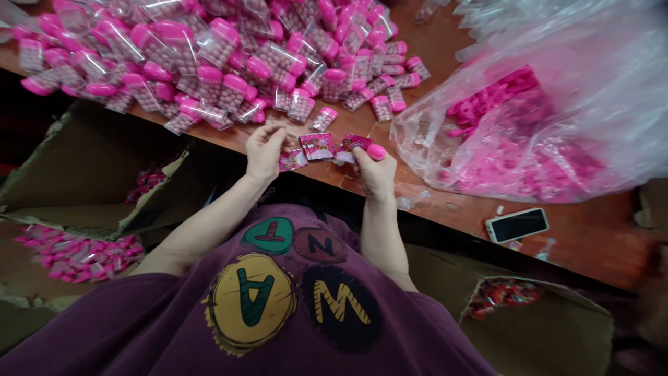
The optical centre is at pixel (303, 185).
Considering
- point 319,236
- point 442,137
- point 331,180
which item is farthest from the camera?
point 442,137

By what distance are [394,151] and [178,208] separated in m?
0.69

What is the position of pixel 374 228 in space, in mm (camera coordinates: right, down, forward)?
(136, 108, 314)

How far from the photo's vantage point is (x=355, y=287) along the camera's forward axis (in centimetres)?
19.8

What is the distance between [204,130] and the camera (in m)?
0.35

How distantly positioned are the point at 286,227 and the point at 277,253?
6.1cm

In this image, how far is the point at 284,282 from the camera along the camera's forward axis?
178mm

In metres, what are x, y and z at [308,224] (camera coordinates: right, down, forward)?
(0.010, 0.100, 0.315)

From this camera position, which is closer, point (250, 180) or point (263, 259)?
point (263, 259)

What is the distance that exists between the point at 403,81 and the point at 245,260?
0.60 m

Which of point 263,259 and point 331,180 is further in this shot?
point 331,180

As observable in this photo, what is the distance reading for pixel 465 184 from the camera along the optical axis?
0.41m

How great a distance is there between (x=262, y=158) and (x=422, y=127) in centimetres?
41.2

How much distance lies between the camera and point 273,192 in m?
0.47

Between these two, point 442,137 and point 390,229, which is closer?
point 390,229

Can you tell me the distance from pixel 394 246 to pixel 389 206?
97mm

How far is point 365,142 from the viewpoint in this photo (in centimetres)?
30.3

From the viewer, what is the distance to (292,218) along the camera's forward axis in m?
0.30

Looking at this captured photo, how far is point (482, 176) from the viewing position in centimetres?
39.5

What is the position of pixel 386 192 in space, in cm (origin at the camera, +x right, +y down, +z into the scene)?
(15.0, 1.7, 29.6)

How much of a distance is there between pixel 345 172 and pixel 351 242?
225 mm

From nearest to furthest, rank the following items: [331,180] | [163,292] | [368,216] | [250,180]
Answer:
[163,292] < [250,180] < [368,216] < [331,180]

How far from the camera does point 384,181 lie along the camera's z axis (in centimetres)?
29.6
